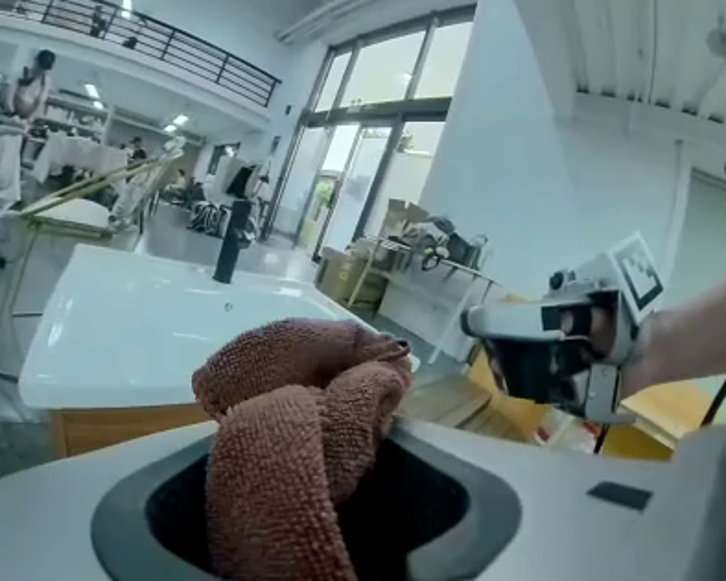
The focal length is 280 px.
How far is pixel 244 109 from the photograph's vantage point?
4.935 m

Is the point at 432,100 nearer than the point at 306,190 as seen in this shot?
Yes

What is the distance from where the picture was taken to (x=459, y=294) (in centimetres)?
237.9

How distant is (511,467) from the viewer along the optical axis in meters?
0.057

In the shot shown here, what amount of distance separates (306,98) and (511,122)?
13.091ft

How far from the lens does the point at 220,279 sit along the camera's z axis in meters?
0.551

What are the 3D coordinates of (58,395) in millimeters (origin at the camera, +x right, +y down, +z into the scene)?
(-253, 96, 142)

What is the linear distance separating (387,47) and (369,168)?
2.356 meters

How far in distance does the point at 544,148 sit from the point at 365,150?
102.28 inches

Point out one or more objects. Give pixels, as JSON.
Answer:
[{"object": "cloth", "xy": [295, 515]}]

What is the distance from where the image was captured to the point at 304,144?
4575 millimetres

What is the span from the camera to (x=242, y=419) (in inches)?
2.39

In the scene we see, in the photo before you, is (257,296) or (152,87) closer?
(257,296)

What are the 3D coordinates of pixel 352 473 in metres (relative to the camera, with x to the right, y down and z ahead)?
(-0.001, 0.048, 0.067)

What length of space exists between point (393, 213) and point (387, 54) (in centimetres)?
336.5

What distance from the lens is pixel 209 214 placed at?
11.602 feet

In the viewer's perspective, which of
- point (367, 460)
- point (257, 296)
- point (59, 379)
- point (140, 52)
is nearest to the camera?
point (367, 460)

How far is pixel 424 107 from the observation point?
11.196ft
